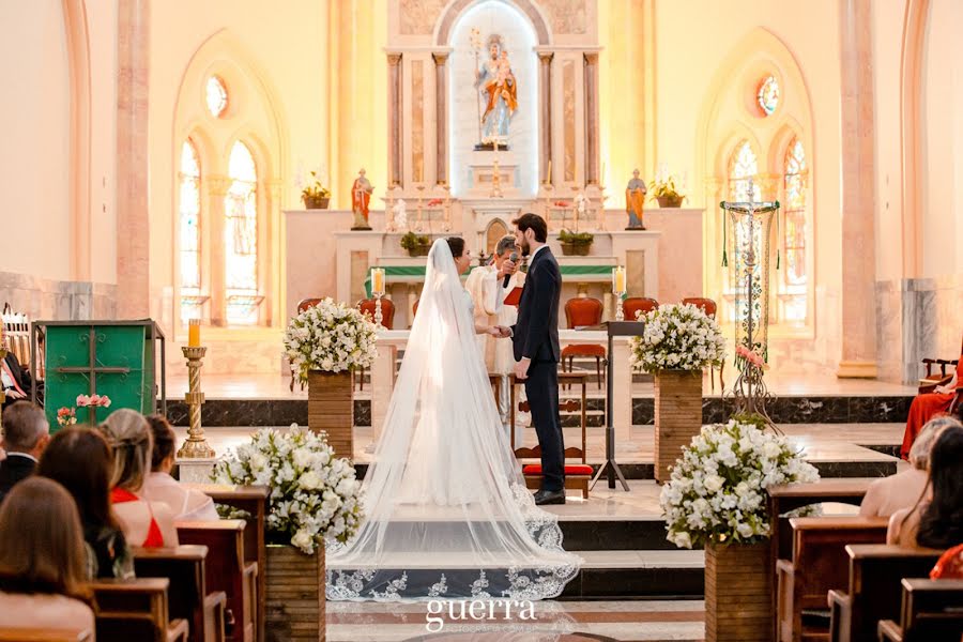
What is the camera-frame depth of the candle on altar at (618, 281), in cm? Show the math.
Edge pixels: (618, 265), (618, 296)
Real size across the line of sight ≈ 33.2 cm
Size in the image = 296 − 265 = 31 px
Focal length ≈ 1240 px
Distance = focal length × real size / size in the image = 1240 × 33.2 / 31 = 1328.0 cm
